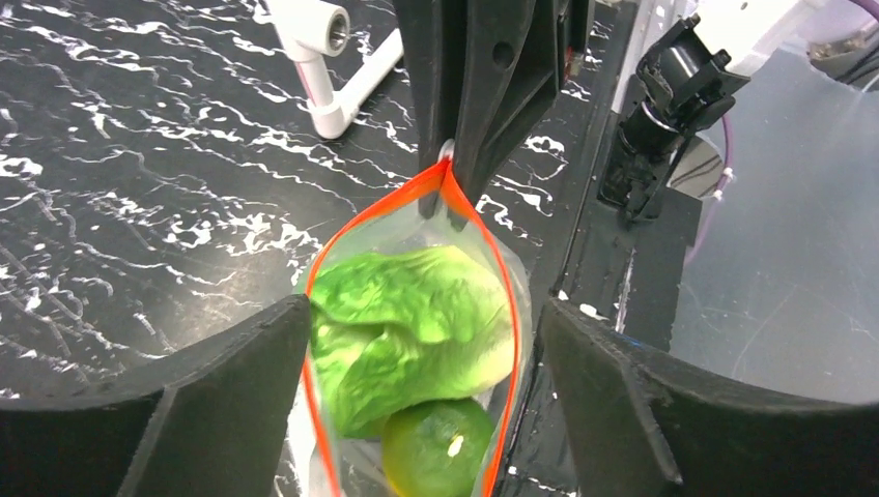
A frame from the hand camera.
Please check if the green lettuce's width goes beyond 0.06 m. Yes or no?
yes
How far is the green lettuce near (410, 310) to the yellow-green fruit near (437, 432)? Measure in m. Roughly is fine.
0.08 m
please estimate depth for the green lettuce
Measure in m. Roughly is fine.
0.22 m
